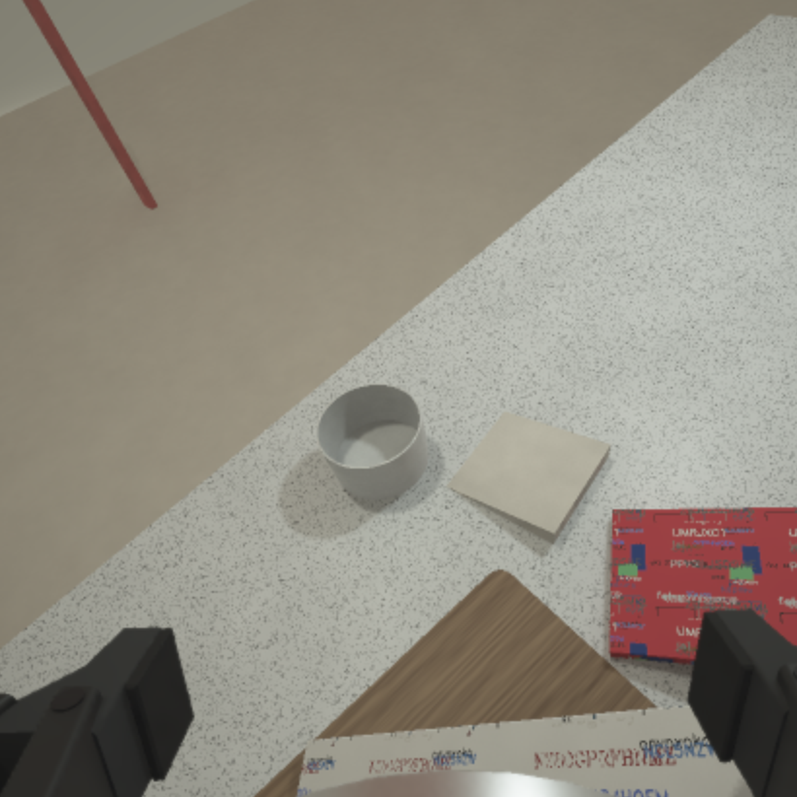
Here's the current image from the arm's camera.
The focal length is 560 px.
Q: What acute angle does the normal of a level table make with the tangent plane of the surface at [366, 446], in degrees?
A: 90
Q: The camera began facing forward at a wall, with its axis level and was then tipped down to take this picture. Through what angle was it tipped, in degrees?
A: 48
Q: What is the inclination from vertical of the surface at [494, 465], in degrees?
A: 80
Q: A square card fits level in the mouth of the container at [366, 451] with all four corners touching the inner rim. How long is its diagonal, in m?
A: 0.069
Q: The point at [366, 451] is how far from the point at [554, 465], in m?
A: 0.135
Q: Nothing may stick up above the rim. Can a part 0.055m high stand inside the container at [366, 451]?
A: no
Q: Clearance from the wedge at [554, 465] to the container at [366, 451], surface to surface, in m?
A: 0.020
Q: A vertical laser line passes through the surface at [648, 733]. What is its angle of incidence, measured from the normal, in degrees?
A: 38
